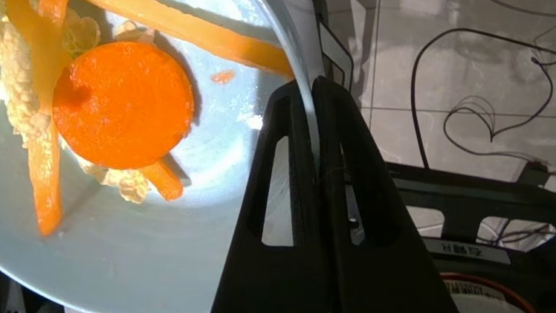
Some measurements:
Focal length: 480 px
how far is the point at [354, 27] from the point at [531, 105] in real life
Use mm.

443 millimeters.

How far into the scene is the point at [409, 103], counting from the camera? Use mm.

1143 millimeters.

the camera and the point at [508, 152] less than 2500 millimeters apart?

Yes.

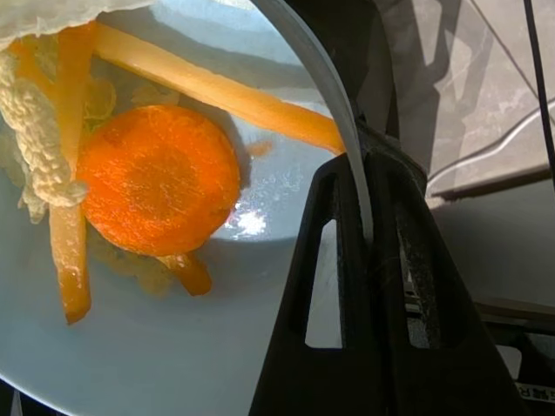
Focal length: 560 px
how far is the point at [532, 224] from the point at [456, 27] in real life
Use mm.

339 millimeters.

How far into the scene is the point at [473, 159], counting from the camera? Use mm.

806 millimeters.

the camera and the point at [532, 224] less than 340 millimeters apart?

No.

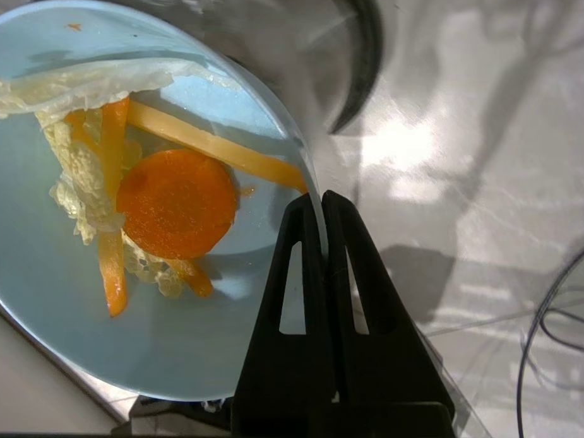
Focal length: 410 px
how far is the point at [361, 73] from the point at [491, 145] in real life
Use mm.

181 millimeters.

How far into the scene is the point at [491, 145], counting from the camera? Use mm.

500 millimeters.

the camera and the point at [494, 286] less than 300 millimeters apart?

No.

